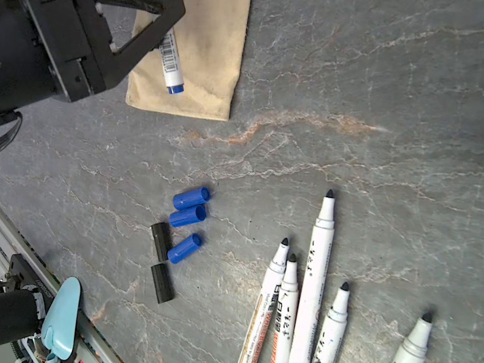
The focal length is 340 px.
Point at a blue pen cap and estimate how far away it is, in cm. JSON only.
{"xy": [186, 247], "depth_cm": 29.7}
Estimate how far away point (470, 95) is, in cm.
18.3
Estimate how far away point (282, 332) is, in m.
0.24
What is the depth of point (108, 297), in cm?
38.7
